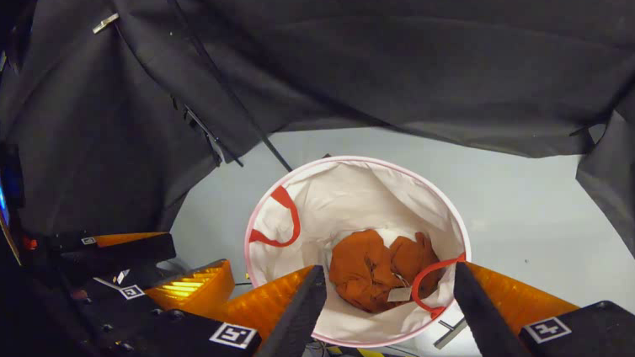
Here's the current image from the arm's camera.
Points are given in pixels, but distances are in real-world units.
point-to-point distance the spot at (x=605, y=215)–the spot at (x=562, y=120) = 18.6 inches
camera-to-spot at (x=296, y=76) distance = 32.2 inches
the spot at (x=605, y=215) to the spot at (x=481, y=5) depth separation = 6.7 inches
